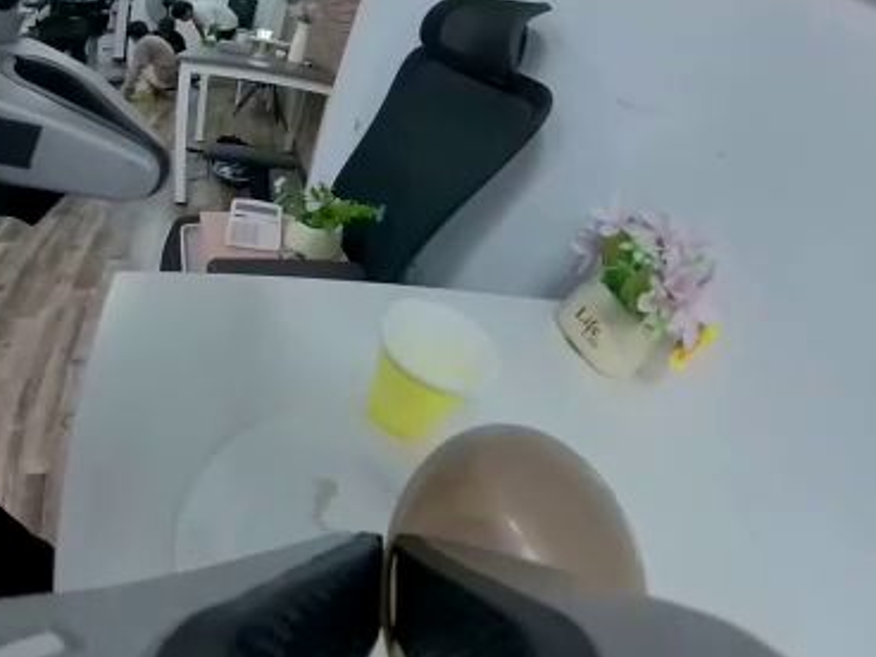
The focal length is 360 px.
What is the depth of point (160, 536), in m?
0.155
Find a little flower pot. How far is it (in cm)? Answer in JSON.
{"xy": [596, 327], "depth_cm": 38.6}
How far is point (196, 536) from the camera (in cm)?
16.1
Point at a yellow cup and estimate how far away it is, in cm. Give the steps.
Pixel: (432, 358)
Edges: (380, 362), (478, 381)
Size in pixels = sqrt((478 - 380)**2 + (381 - 362)**2) = 100 px
Physical size ~ 5.7 cm
Distance = focal length * physical size / size in pixels = 360 * 5.7 / 100 = 20.5 cm
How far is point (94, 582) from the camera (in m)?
0.127
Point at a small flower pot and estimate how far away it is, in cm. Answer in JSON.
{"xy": [310, 243], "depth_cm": 74.6}
